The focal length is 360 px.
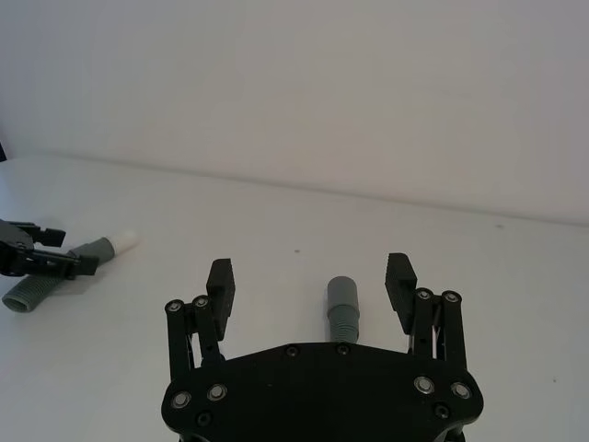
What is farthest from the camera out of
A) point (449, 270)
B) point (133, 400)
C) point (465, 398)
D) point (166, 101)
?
point (166, 101)

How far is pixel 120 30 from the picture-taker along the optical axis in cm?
50.8

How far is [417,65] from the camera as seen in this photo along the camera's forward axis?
0.44 metres

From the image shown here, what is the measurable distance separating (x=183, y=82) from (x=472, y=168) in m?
0.43

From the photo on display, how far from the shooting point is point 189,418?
3.81 inches

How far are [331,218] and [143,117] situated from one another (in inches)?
13.63

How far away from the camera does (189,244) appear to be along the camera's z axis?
16.96 inches

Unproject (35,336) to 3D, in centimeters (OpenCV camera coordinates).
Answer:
(-22.7, 10.1, 31.1)

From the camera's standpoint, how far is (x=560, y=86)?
41.7 centimetres

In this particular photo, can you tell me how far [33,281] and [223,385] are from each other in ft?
1.07

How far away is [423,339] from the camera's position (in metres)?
0.13

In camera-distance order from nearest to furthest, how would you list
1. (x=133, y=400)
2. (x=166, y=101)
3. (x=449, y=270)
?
(x=133, y=400), (x=449, y=270), (x=166, y=101)

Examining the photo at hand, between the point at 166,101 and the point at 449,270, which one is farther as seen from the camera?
the point at 166,101

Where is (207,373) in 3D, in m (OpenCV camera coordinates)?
(-0.027, 0.046, 0.109)

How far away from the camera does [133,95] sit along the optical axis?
558mm

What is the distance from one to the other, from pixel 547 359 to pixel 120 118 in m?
0.64

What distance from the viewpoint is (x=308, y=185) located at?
1.856ft

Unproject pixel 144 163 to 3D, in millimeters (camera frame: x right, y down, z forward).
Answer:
(-262, -99, 621)

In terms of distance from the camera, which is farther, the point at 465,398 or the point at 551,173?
the point at 551,173

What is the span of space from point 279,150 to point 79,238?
0.29m

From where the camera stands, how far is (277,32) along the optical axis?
0.46 meters

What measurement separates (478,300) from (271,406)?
1.013 ft
